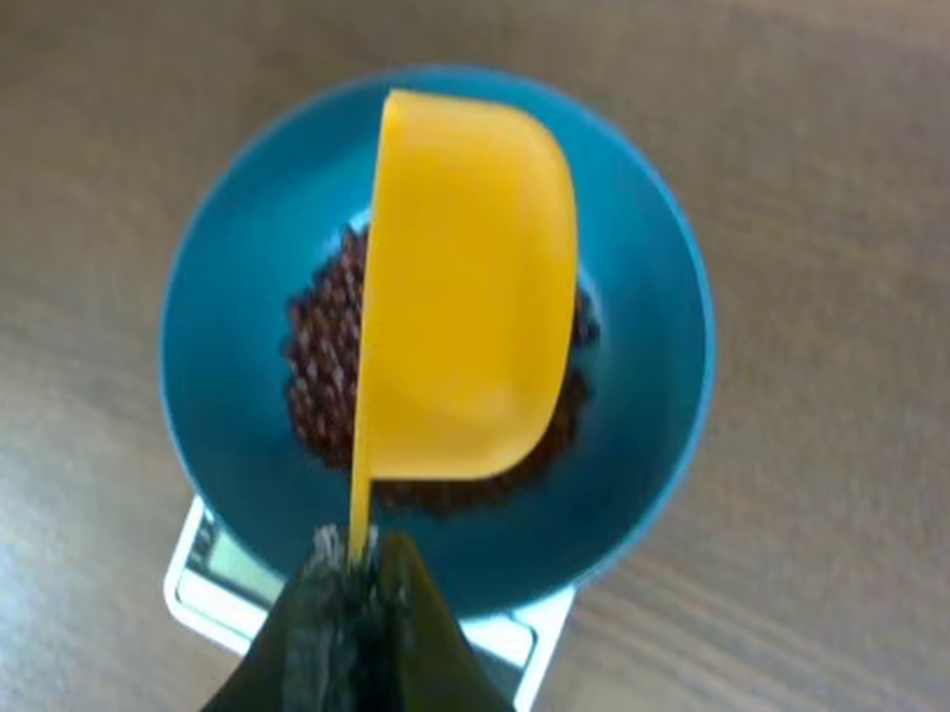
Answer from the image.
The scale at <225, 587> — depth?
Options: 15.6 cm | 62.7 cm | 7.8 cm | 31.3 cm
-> 31.3 cm
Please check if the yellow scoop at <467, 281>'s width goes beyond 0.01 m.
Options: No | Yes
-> Yes
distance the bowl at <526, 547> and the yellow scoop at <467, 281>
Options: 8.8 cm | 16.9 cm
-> 16.9 cm
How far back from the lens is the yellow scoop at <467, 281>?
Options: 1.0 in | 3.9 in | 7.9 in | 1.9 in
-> 3.9 in
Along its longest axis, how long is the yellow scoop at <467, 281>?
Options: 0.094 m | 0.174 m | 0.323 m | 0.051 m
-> 0.051 m
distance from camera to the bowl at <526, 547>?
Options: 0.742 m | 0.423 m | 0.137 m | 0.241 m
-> 0.241 m
